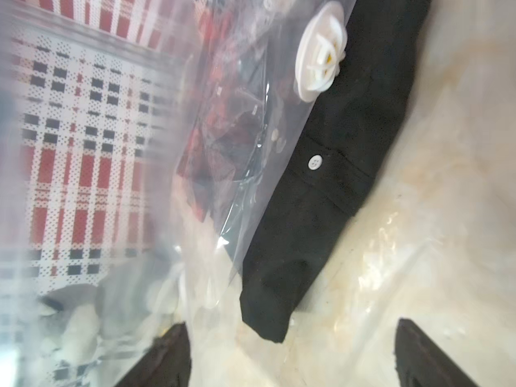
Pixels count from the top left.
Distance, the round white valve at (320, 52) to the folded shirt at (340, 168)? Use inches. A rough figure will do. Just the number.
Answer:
3
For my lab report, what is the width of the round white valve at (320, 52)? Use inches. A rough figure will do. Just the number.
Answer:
1
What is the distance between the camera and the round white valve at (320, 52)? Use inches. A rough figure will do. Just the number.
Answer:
6
